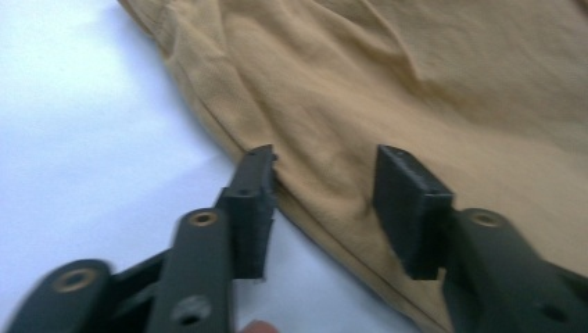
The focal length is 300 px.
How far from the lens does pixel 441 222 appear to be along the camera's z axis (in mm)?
73

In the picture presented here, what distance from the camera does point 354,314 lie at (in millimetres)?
105
